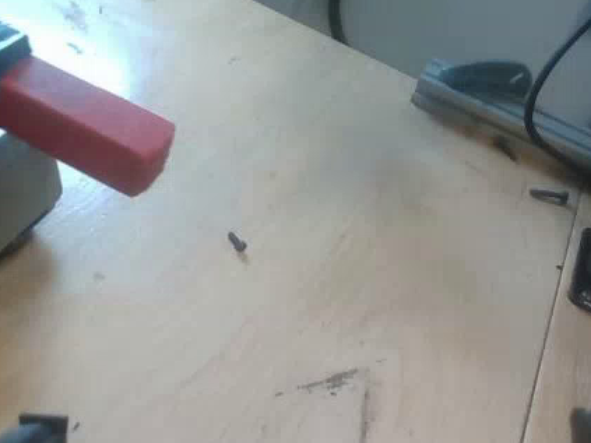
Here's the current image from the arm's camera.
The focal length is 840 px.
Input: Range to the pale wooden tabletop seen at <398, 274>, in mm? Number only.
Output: 464
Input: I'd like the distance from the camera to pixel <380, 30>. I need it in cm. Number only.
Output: 135.2
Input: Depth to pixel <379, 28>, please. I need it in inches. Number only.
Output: 53.2
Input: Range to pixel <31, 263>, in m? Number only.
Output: 0.391
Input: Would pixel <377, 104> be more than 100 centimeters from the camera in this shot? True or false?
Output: False
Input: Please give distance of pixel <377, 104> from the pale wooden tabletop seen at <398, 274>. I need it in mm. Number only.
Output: 172
